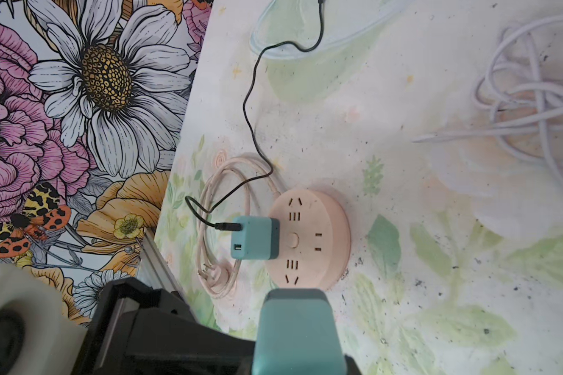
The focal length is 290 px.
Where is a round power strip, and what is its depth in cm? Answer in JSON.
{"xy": [310, 263], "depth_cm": 27.2}
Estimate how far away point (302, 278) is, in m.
0.28
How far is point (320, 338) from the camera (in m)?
0.08
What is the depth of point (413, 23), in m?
0.25
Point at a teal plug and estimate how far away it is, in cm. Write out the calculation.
Pixel: (254, 242)
Edge pixels: (231, 237), (278, 239)
Apparent size = √((278 - 231)² + (239 - 237)²) = 47 px
Actual size ≈ 4.8 cm
Distance from the camera = focal length × actual size / apparent size = 290 × 4.8 / 47 = 29.6 cm
